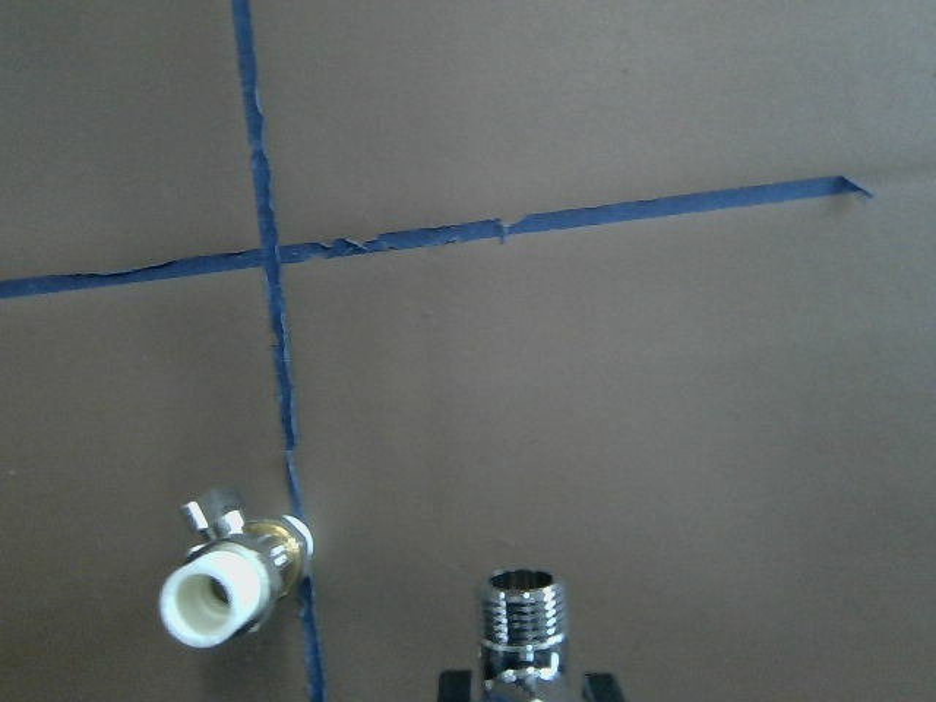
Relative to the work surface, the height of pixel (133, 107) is 0 millimetres.
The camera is 356 millimetres above the work surface.
